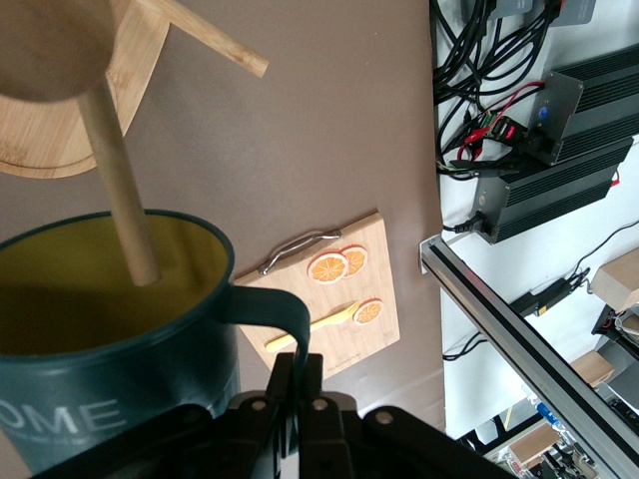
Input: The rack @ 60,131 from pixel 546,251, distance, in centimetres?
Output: 88.1 centimetres
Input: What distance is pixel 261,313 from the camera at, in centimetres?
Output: 12.4 centimetres
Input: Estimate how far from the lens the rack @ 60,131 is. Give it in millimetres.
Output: 310 millimetres
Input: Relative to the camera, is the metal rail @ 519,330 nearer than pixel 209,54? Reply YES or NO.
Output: NO
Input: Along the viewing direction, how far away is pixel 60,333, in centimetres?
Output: 15.0 centimetres
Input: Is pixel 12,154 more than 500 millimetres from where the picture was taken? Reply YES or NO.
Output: NO
